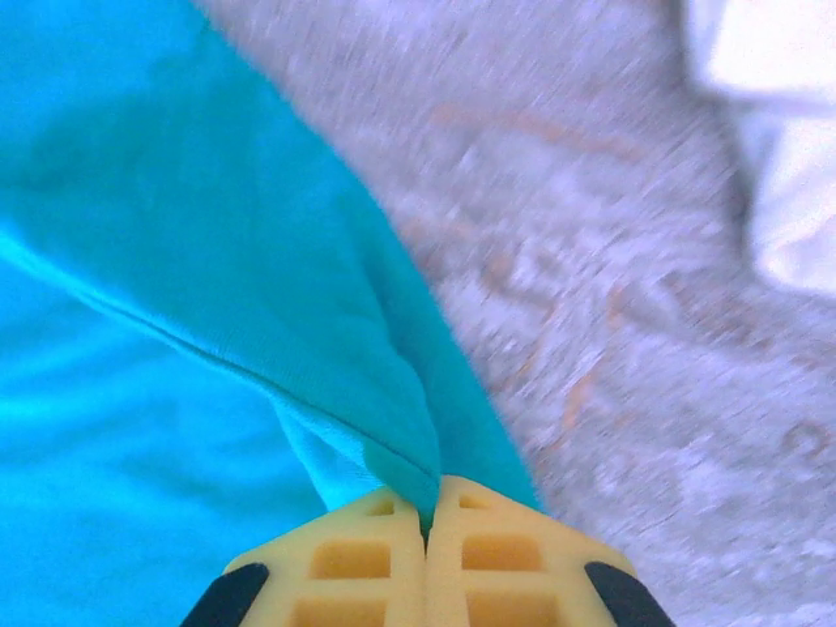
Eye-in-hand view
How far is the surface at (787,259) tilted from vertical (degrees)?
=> 56 deg
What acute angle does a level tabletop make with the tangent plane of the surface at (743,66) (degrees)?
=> 10 deg
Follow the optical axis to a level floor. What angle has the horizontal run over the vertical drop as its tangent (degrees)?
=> 4 deg
